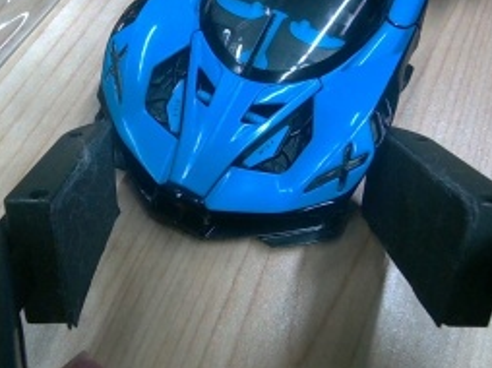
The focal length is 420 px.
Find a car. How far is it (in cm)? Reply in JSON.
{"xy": [256, 72], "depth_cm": 8.6}
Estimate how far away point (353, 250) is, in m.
0.100
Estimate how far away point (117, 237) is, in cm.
10.1
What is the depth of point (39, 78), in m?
0.122
